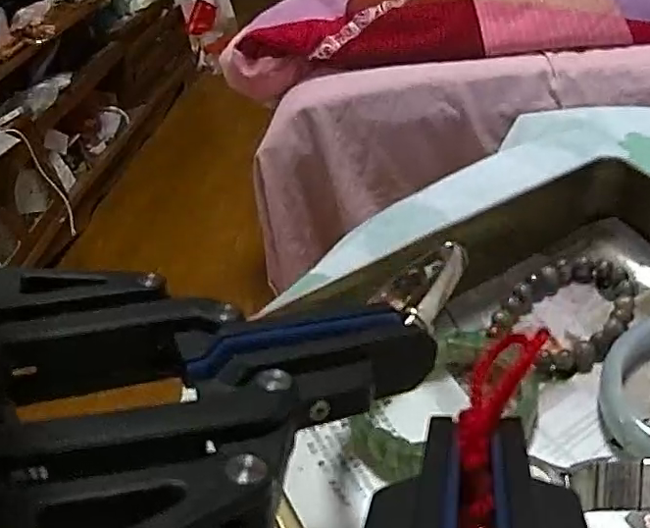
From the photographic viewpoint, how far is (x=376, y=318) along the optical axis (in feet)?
0.49

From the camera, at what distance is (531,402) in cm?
20.5

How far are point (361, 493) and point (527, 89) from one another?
2.182 feet

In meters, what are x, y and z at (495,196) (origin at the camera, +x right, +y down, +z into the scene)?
(0.088, -0.035, 0.303)

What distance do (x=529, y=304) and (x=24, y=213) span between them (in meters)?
1.53

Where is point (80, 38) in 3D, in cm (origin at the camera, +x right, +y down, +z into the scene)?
(-85.7, -74.0, 181.7)

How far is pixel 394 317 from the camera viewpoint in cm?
15.0

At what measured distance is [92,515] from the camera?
8.8 cm

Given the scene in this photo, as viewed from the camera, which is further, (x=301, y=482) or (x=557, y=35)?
(x=557, y=35)

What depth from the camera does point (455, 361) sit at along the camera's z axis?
23.2 centimetres

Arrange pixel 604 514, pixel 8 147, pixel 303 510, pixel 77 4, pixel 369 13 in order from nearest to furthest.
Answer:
pixel 604 514 → pixel 303 510 → pixel 369 13 → pixel 8 147 → pixel 77 4

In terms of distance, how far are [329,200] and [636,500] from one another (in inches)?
30.37

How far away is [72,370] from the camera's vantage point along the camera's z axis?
13.2 cm

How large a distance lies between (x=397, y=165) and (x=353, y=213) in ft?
0.34

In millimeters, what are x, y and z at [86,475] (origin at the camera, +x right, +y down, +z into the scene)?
(-44, 36, 97)

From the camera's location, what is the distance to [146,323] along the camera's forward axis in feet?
0.45

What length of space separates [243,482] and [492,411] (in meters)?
0.05

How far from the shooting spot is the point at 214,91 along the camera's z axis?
218.9cm

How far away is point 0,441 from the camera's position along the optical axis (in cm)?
9.3

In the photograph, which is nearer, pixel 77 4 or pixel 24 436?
pixel 24 436

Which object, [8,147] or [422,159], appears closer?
[422,159]

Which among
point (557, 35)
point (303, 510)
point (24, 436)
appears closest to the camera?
point (24, 436)

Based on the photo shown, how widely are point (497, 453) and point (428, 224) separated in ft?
0.68
